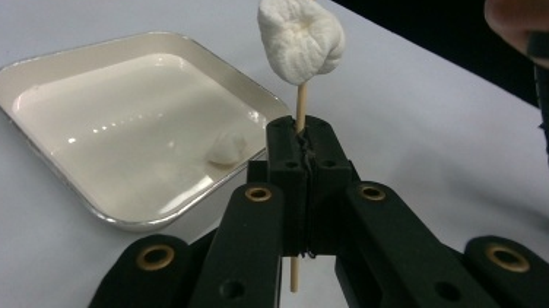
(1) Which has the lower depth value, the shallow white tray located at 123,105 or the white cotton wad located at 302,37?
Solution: the white cotton wad
